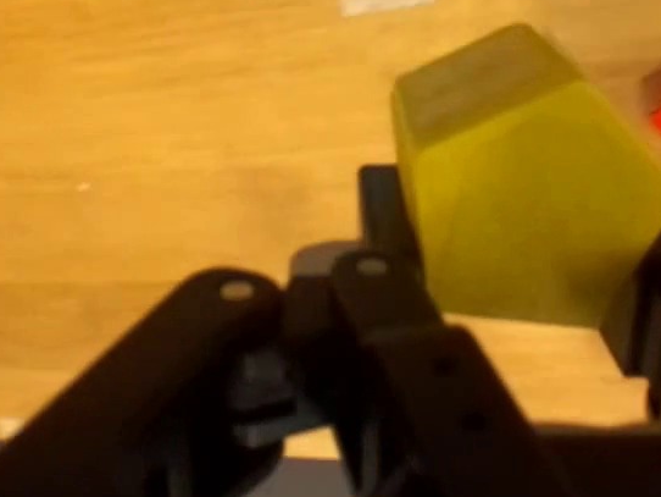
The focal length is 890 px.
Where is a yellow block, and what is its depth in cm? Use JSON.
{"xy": [539, 191], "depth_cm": 13.6}
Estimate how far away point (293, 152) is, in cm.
43.5
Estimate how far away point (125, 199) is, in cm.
48.1
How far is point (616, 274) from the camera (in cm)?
14.0
